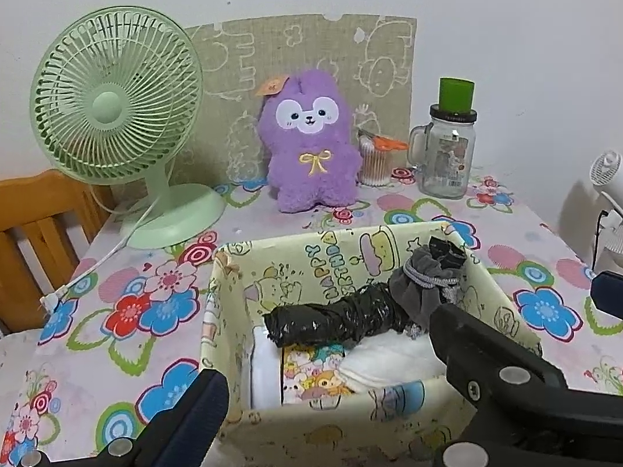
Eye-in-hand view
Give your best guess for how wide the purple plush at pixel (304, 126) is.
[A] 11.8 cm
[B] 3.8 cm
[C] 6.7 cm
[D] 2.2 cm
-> A
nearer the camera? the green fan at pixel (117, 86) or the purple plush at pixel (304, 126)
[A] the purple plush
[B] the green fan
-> B
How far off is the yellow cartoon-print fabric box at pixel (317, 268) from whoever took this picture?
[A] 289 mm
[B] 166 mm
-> A
